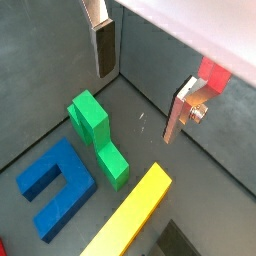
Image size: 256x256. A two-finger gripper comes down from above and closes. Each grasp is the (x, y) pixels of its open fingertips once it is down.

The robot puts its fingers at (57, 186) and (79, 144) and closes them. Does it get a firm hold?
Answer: No

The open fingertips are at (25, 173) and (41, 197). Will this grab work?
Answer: Yes

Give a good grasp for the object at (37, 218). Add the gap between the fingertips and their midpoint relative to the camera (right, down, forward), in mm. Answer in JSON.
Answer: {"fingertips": [[37, 157], [55, 192]], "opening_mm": 74, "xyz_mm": [-152, 64, 300]}

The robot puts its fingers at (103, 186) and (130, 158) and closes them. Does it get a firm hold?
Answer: No

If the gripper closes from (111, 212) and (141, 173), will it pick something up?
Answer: No

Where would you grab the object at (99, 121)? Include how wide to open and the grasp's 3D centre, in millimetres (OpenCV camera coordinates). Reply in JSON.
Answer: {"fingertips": [[69, 122], [116, 124]], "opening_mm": 84, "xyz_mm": [-57, -7, 277]}

